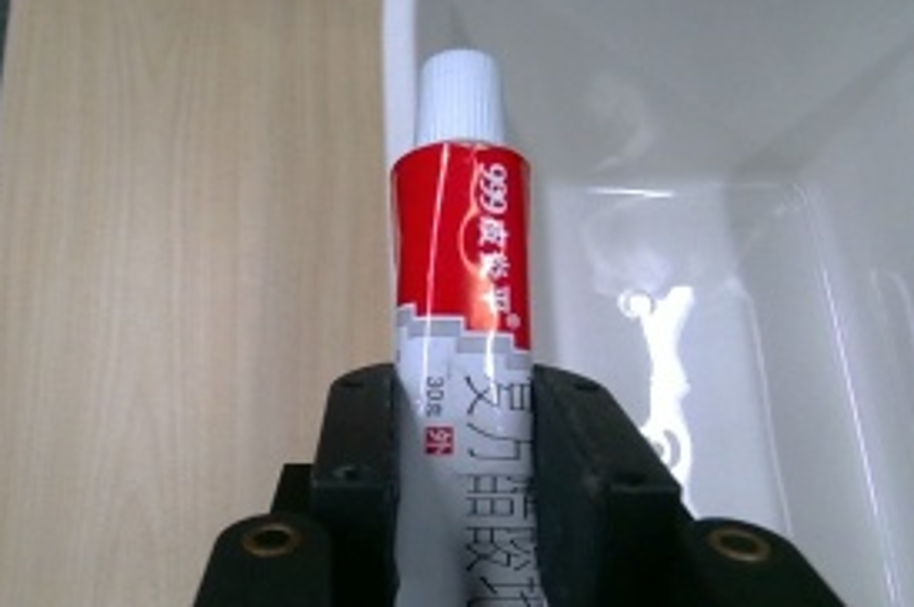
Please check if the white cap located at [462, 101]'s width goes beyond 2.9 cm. Nope.
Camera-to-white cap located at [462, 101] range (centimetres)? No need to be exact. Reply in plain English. I'd estimate 11 cm.
